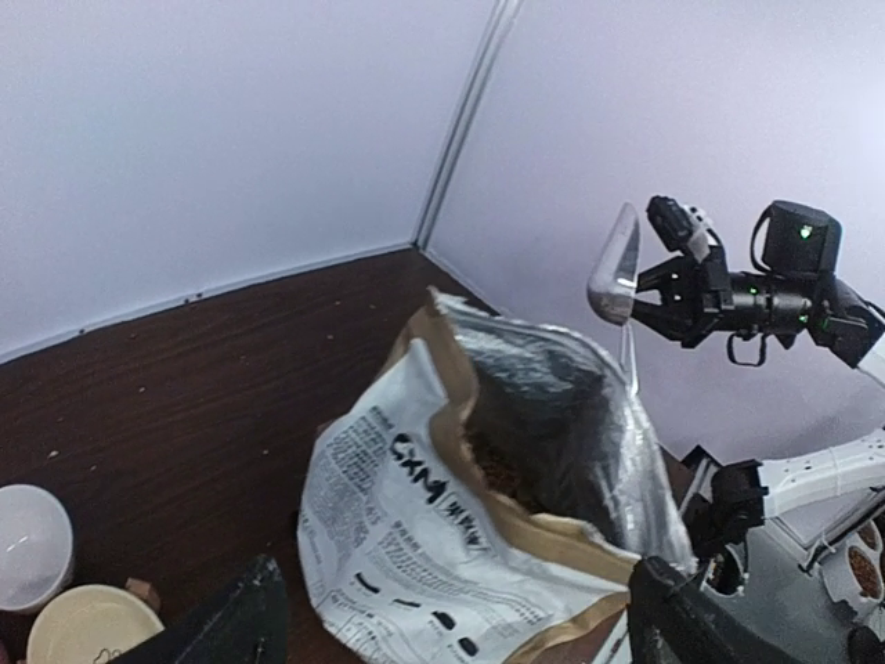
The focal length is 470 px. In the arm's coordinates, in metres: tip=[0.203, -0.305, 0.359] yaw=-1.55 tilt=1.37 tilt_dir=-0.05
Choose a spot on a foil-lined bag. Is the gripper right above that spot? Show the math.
Foil-lined bag: pixel (557, 407)
Where the gripper would land: below the picture
Offset right in the picture ≈ 0.105 m
Offset up in the picture ≈ 0.185 m
Picture right, in the arm's axes = (cos(yaw), sin(yaw)) = (cos(-1.55), sin(-1.55)) = (0.021, -1.000)
Picture up, in the arm's axes = (-sin(yaw), cos(yaw)) = (1.000, 0.021)
Move = offset right × picture right + offset up × picture up = 0.105 × (0.021, -1.000) + 0.185 × (1.000, 0.021) = (0.187, -0.101) m
Target = tip + move = (0.203, -0.305) + (0.187, -0.101) = (0.390, -0.406) m
Length of the move = √(0.187² + (-0.101)²) = 0.213 m
Lined up (within 0.02 m)? 0.213 ≥ 0.02, so no
